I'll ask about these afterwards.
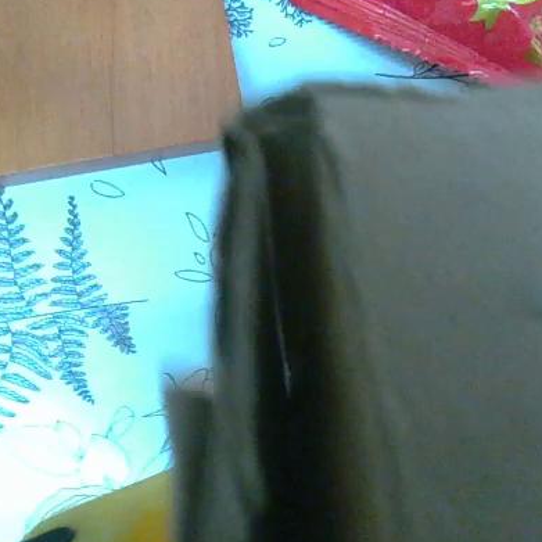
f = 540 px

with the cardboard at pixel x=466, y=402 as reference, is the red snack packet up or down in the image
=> up
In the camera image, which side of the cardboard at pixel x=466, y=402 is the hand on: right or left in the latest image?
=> left
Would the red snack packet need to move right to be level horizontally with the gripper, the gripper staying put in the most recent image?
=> No
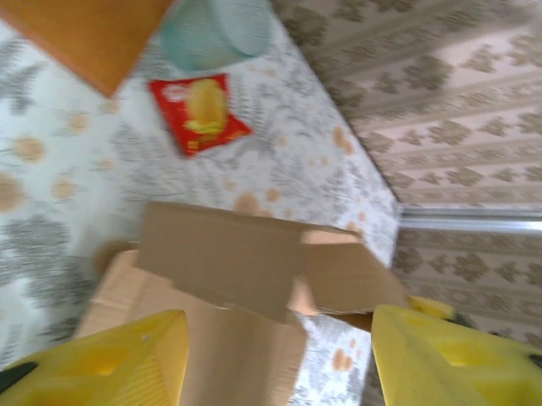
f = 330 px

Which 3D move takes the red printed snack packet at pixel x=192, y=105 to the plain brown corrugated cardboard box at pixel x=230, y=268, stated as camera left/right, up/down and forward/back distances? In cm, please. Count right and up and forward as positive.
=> 6.0, -13.9, -15.3
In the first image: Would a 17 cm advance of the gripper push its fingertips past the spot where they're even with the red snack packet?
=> Yes
